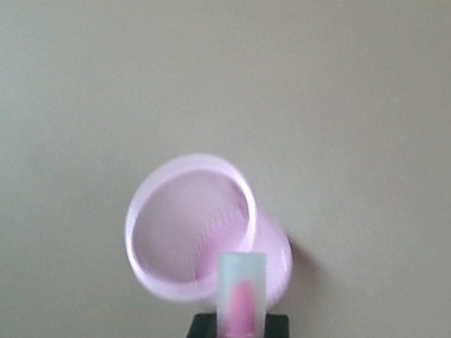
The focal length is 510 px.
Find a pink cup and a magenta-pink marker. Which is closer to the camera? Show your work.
Pink cup: at (194, 211), depth ≈ 38.4 cm
Magenta-pink marker: at (239, 337), depth ≈ 15.2 cm
Compare the depths: 15.2 < 38.4
Closer: magenta-pink marker
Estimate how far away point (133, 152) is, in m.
0.476
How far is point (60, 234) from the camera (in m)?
0.465
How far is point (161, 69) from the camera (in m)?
0.505
